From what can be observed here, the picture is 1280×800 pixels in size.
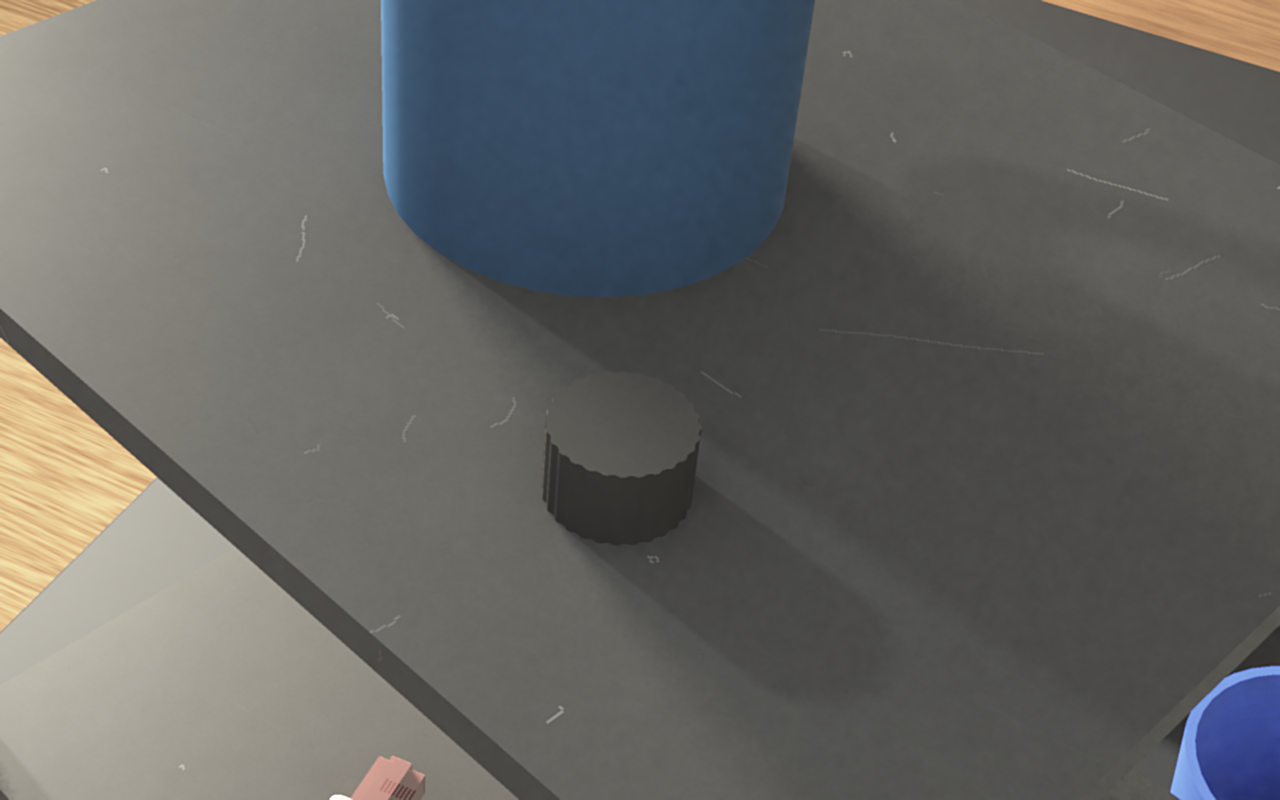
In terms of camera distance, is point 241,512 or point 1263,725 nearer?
point 241,512

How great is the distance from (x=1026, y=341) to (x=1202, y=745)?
306 mm

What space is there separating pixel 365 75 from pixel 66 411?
181.5cm

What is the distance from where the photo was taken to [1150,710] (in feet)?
0.864

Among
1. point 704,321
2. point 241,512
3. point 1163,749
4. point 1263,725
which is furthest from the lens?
point 1163,749

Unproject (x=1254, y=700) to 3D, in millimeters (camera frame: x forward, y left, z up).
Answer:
(585, -184, -90)

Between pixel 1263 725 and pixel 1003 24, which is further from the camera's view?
pixel 1263 725

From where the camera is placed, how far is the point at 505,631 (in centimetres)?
26.5

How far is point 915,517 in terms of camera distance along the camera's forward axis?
0.287 metres

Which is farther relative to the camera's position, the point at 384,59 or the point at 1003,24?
the point at 1003,24

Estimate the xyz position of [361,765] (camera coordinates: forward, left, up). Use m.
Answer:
(0.450, 0.064, -0.084)

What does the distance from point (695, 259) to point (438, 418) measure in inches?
2.11

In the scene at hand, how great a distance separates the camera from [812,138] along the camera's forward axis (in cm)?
35.9

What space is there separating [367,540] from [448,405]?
0.031 meters

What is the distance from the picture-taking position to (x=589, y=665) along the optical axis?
0.262 meters

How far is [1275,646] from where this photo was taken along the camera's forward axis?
734 millimetres

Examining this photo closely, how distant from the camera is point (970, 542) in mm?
284

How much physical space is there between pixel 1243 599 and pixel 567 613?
97 millimetres

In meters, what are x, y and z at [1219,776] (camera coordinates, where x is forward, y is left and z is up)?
(0.603, -0.178, -0.116)

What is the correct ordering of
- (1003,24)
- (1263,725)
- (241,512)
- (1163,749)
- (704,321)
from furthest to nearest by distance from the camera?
(1163,749)
(1263,725)
(1003,24)
(704,321)
(241,512)

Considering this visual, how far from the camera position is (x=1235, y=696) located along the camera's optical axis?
581 millimetres

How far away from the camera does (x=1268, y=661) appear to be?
72.8 cm

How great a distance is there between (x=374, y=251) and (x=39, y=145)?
0.213 feet
